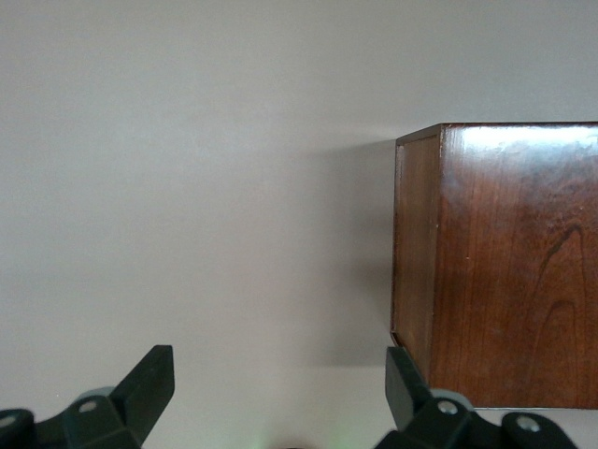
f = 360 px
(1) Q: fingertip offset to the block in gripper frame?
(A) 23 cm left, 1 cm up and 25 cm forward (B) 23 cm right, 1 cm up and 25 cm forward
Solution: B
